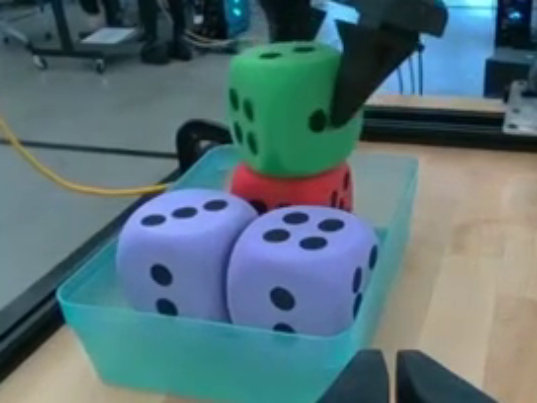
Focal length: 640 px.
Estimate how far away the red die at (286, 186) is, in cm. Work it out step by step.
True span ≈ 9.5 cm
Endpoints: (230, 186), (352, 186)
Span in the image = 352 - 230 = 122 px
Distance = focal length × true span / span in the image = 640 × 9.5 / 122 = 49.8 cm
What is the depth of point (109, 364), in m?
0.39
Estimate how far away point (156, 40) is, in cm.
412.0
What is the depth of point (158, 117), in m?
3.29
